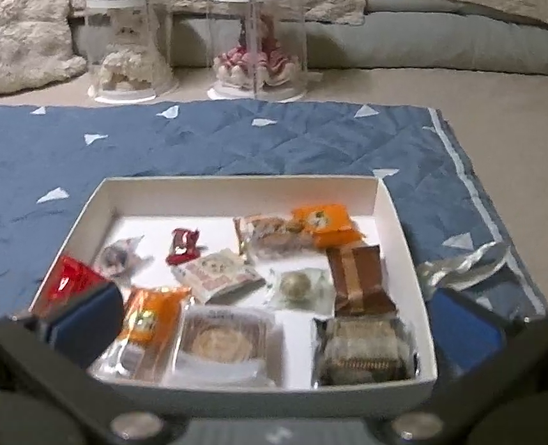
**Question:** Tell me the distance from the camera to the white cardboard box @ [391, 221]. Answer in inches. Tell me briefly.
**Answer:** That's 18.7 inches.

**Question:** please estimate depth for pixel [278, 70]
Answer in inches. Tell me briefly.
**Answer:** I'd estimate 34.3 inches.

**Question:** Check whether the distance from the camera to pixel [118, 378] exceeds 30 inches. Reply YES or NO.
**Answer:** NO

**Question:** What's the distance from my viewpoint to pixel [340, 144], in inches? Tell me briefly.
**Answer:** About 27.4 inches from the camera.

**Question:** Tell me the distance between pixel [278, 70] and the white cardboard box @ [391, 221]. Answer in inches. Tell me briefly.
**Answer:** It's about 19.8 inches.

